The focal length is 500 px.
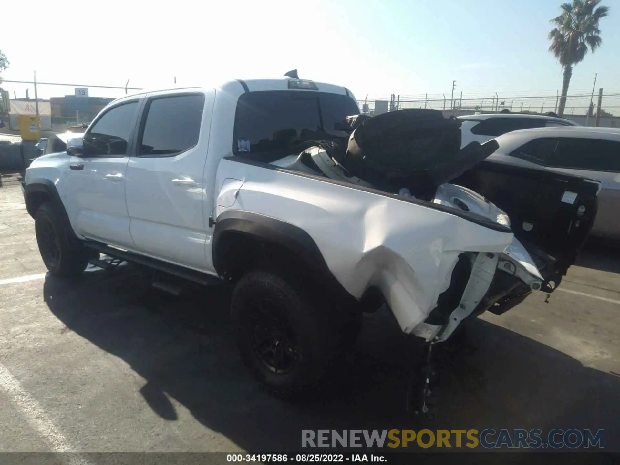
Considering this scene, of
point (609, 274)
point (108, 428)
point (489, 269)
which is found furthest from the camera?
point (609, 274)

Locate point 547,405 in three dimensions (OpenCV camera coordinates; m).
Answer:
(1.59, 1.15, 3.35)

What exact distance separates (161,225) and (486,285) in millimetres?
2624

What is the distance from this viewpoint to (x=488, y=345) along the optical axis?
4199 millimetres

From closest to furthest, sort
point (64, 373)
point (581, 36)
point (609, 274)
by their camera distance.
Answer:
point (64, 373) < point (609, 274) < point (581, 36)

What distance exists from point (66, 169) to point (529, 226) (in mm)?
4418

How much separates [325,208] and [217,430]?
1521 mm

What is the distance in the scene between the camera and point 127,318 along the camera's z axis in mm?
4754

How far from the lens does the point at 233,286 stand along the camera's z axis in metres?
3.78

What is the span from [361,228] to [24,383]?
8.99 feet

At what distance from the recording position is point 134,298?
527cm

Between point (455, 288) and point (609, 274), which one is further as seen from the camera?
point (609, 274)

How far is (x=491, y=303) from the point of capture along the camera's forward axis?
280 cm

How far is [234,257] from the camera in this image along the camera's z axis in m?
3.49

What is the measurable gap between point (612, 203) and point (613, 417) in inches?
161

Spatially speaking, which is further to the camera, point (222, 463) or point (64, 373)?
point (64, 373)

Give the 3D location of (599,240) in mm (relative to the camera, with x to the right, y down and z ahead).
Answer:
(3946, 103, 6820)

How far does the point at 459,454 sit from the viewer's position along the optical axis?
9.55ft

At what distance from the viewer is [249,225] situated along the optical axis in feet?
10.2

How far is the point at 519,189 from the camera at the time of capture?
3.54 m

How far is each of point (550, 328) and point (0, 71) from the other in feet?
191

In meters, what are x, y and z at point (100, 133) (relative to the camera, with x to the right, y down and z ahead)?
(-2.07, -0.98, 4.97)
